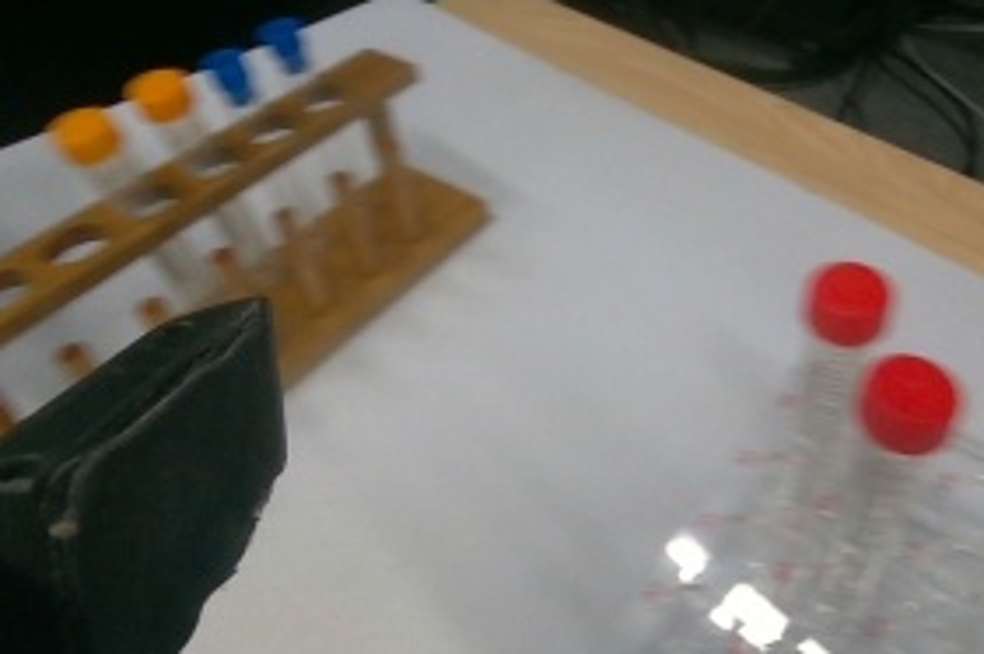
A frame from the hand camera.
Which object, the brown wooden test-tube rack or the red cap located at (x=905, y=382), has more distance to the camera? the brown wooden test-tube rack
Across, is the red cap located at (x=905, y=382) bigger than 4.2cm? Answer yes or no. no
